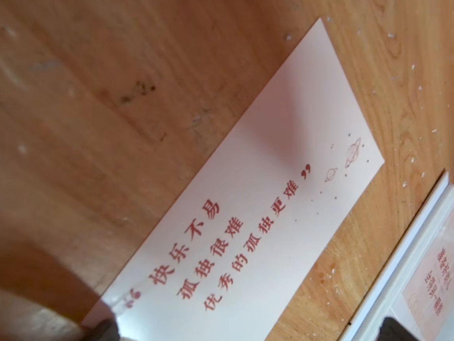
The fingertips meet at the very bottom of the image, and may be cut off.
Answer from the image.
(1) From the jaws, how far left or right is the white card at (298, 154)?
[1] 2.5 centimetres left
[2] 2.5 centimetres right
Solution: [2] 2.5 centimetres right
(2) How big a vertical shift, in the gripper's own frame, aims the gripper at the white card at (298, 154)?
[1] 4.3 centimetres down
[2] 4.3 centimetres up
Solution: [2] 4.3 centimetres up
(3) What advance is still needed to bring the fingertips level with the white card at (298, 154)?
[1] 9.5 centimetres
[2] 5.4 centimetres
Solution: [2] 5.4 centimetres
